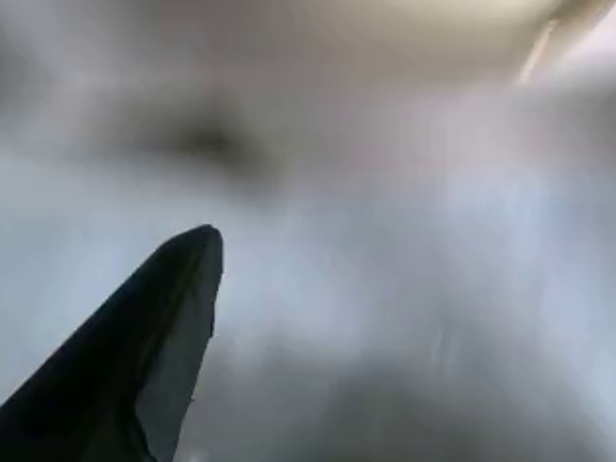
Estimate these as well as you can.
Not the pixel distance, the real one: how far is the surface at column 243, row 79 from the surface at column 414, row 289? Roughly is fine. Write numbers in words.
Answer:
four hundred eighteen millimetres
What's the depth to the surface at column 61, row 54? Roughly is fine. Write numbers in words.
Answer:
three hundred thirty millimetres
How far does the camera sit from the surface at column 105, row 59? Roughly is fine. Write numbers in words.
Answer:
three hundred nineteen millimetres
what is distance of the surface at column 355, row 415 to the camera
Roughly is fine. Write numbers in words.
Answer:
six hundred eighty-seven millimetres
